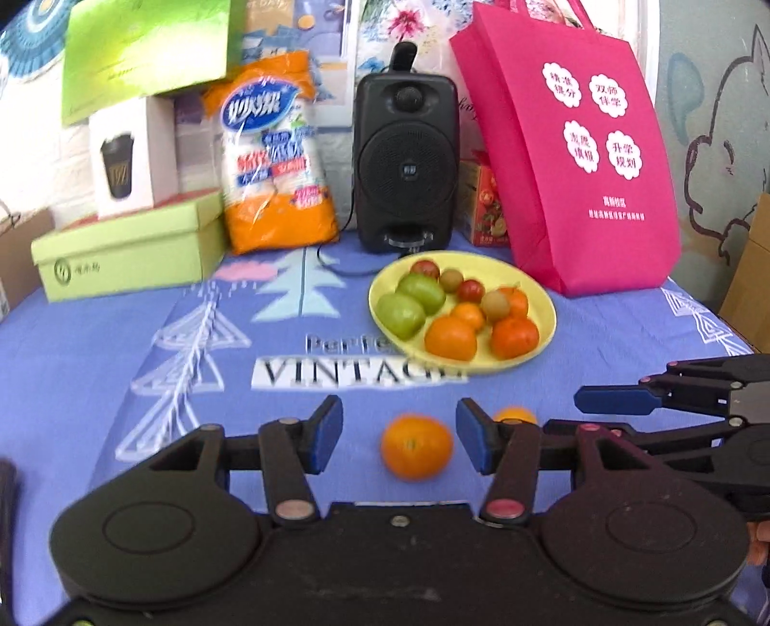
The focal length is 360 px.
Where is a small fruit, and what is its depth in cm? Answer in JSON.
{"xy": [415, 446], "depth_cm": 18.9}
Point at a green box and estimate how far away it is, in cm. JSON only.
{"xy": [174, 244], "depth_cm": 34.3}
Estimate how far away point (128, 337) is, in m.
0.281
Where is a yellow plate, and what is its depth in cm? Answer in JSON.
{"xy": [490, 272], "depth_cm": 40.3}
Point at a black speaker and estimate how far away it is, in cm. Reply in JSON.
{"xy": [407, 113], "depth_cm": 36.9}
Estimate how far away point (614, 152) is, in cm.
39.8
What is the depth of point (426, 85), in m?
0.357
